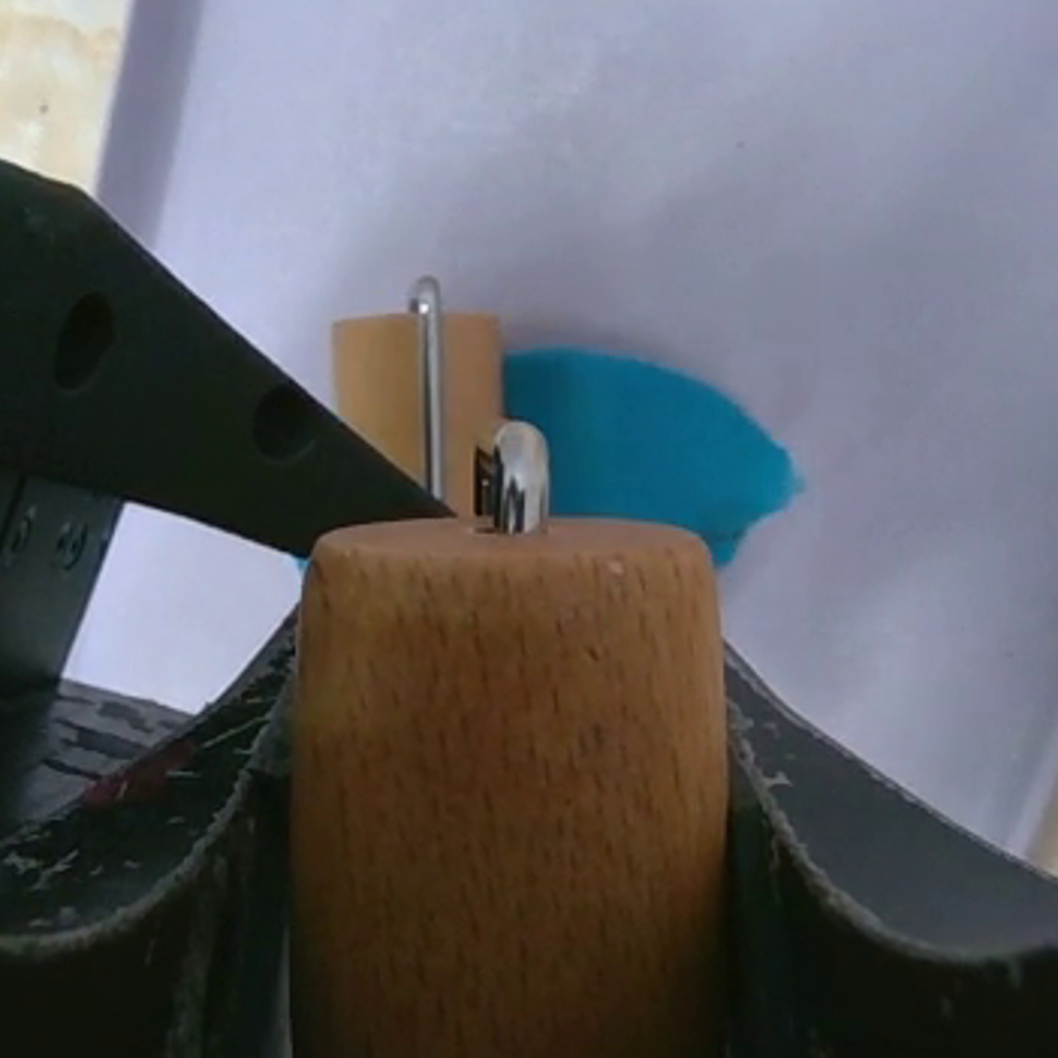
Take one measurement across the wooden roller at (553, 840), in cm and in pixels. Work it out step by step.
Physical size ≈ 2.7 cm
Edge pixels: (293, 840), (724, 840)
Size in pixels = 724 - 293 = 431 px
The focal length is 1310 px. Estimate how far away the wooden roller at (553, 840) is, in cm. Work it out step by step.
Distance = focal length × physical size / size in pixels = 1310 × 2.7 / 431 = 8.2 cm
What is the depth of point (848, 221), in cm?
22.0
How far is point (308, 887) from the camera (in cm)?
7.2
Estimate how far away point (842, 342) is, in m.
0.22
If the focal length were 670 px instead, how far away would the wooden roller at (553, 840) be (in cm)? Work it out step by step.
Distance = focal length × physical size / size in pixels = 670 × 2.7 / 431 = 4.2 cm
